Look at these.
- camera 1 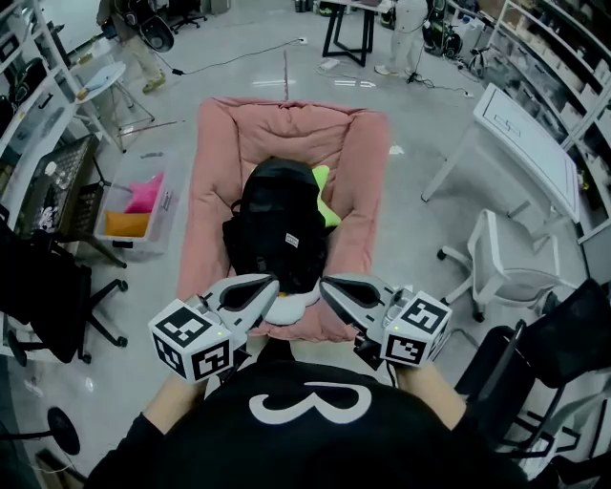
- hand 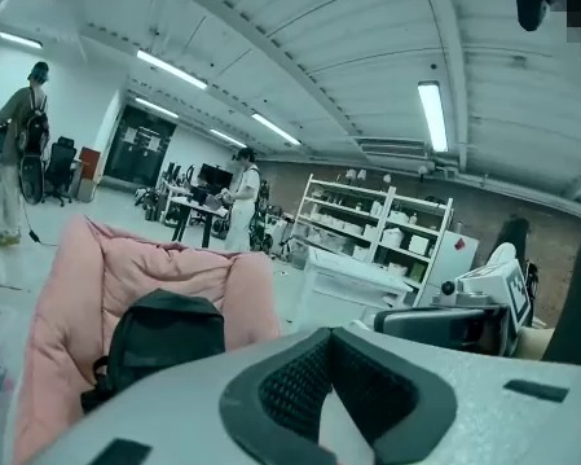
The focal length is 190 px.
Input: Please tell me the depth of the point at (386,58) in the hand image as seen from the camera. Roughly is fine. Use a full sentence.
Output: The distance from the camera to the point at (386,58) in the hand image is 154 cm.
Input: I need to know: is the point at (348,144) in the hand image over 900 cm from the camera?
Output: Nope.
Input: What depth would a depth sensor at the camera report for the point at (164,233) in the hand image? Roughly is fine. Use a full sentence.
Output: The estimated depth of the point at (164,233) in the hand image from the camera is 318 cm.
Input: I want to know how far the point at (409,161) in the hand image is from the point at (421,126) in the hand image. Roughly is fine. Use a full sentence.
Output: Measured in 3D, the distance from the point at (409,161) in the hand image to the point at (421,126) in the hand image is 75 cm.
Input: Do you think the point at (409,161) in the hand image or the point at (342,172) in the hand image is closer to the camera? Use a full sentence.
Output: Of the two, the point at (409,161) in the hand image and the point at (342,172) in the hand image, the one nearest the camera is the point at (409,161) in the hand image.
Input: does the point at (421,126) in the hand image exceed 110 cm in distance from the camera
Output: Yep.
